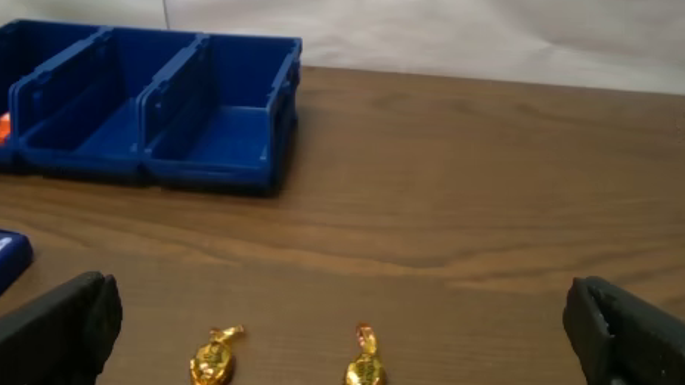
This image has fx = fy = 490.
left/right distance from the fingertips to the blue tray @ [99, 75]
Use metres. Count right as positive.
-0.240

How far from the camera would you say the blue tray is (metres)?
0.453

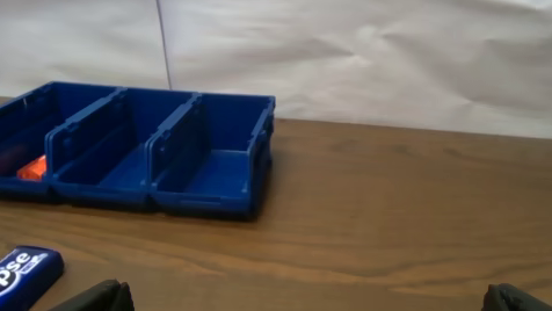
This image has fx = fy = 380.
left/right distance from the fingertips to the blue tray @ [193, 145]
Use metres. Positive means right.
-0.143

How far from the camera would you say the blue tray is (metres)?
0.440

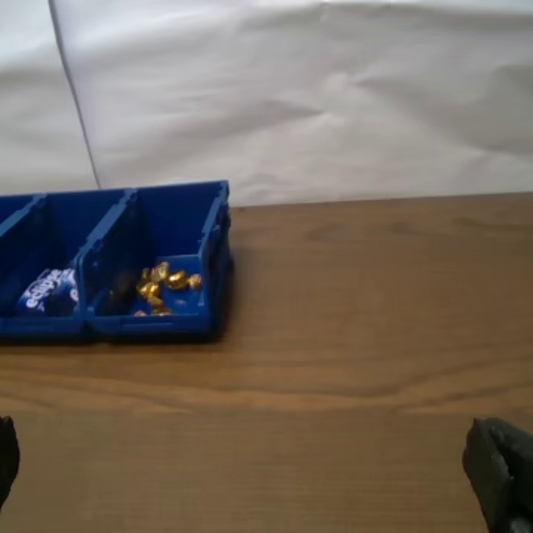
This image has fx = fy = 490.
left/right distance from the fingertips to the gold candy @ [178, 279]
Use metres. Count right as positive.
-0.070

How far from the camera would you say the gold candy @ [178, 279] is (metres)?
0.457

